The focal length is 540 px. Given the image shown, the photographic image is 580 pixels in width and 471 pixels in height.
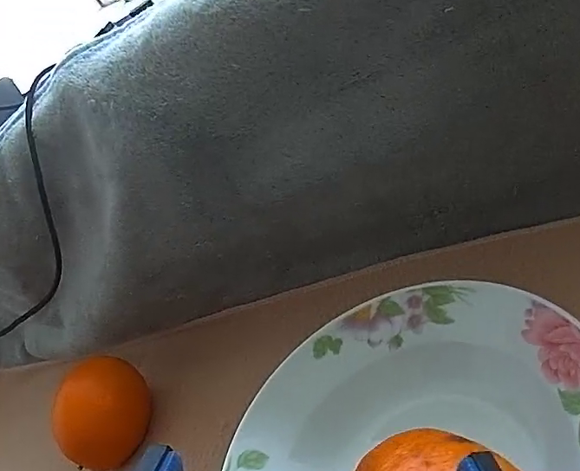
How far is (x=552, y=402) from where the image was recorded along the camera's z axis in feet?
0.60

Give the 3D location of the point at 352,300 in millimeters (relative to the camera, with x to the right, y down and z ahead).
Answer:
(35, 36, 295)

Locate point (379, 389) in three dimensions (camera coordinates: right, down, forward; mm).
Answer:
(42, 71, 240)

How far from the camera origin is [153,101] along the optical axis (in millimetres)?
236

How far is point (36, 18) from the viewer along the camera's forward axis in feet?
2.72

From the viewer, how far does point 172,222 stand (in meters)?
0.28

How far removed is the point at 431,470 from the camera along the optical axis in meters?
0.14

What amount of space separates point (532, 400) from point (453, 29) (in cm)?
15.1

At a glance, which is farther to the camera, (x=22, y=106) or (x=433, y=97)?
(x=22, y=106)

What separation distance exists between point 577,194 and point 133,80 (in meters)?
0.22

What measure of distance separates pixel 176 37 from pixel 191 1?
18mm

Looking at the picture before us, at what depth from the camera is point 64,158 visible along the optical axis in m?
0.28

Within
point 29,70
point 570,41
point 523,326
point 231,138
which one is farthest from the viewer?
point 29,70

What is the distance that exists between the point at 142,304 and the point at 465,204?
20.4 centimetres

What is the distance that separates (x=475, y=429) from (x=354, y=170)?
0.13 m

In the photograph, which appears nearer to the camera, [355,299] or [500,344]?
[500,344]

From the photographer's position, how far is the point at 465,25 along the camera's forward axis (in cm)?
19.0

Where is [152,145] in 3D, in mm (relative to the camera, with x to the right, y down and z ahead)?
(-65, -44, 247)

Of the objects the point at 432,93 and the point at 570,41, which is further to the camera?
the point at 432,93

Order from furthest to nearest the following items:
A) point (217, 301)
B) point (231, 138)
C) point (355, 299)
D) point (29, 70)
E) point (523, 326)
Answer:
1. point (29, 70)
2. point (217, 301)
3. point (355, 299)
4. point (231, 138)
5. point (523, 326)

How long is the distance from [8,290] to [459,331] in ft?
1.08

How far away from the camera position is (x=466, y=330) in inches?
8.90

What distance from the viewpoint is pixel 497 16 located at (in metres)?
0.18
